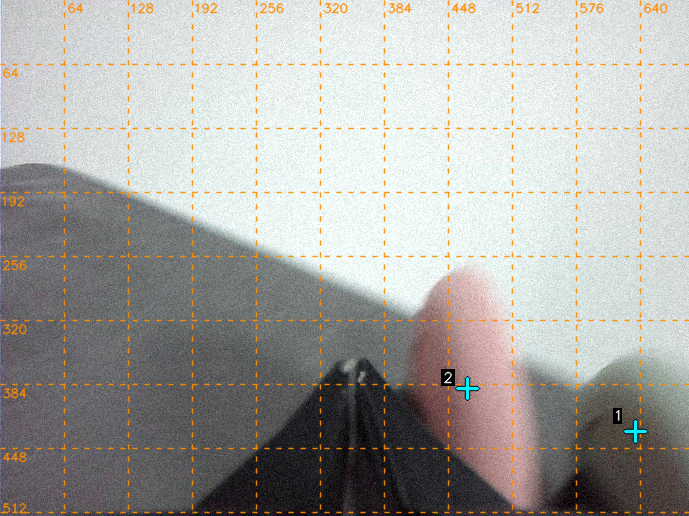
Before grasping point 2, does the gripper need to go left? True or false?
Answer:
false
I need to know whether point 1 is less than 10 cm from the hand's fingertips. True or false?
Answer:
false
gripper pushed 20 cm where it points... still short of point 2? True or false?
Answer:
false
